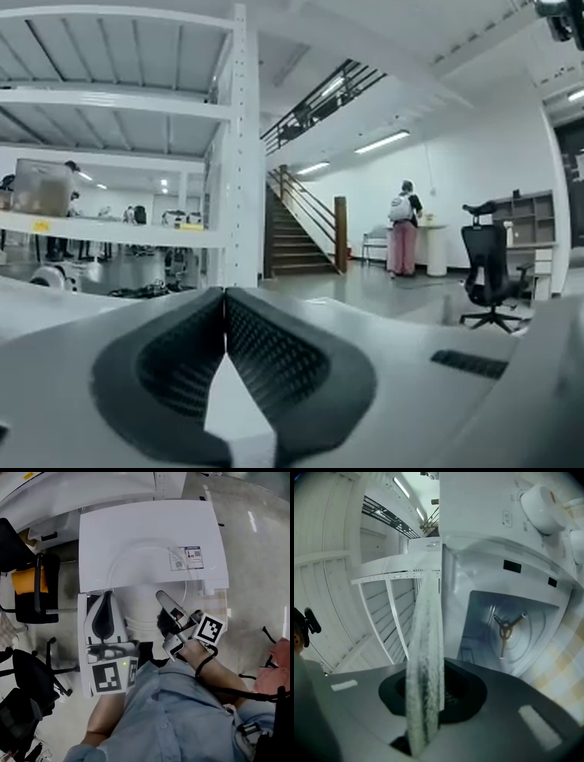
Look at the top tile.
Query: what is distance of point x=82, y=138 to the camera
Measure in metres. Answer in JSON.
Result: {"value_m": 0.726}
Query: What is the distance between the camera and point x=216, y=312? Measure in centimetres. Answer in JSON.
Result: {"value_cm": 10.5}
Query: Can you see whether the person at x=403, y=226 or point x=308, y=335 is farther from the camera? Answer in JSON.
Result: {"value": "person at x=403, y=226"}
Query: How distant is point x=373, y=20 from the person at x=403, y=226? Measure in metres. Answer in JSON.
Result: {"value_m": 2.736}
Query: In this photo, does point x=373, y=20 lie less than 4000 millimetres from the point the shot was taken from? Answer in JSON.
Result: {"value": true}
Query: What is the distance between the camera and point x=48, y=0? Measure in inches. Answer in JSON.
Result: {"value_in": 19.0}
